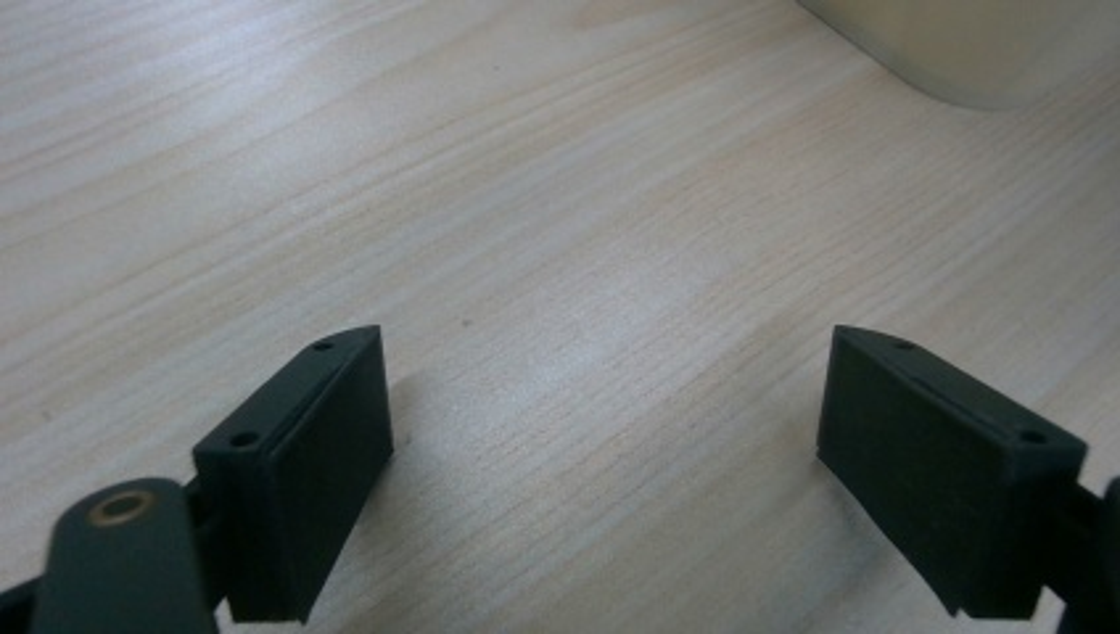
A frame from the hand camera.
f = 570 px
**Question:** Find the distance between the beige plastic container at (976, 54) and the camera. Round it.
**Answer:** 13 centimeters

